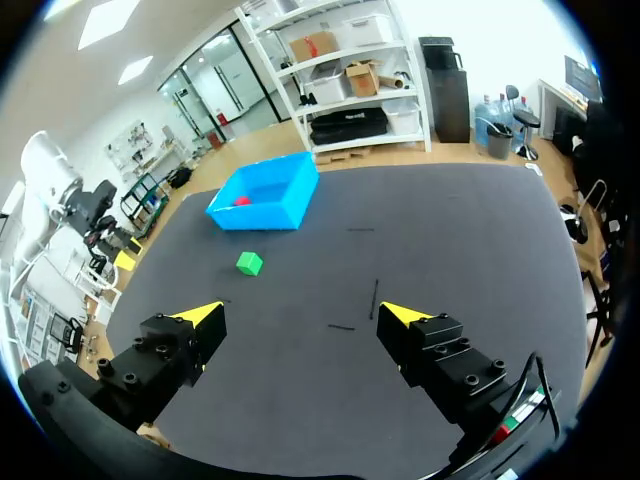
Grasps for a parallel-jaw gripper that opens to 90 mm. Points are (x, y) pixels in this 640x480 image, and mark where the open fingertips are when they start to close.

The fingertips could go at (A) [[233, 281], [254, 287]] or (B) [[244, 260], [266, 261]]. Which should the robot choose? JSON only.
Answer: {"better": "B", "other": "misses"}

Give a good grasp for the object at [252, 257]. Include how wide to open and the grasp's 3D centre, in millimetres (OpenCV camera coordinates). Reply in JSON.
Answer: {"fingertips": [[251, 249], [255, 285]], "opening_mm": 86, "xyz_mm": [-101, 61, 374]}

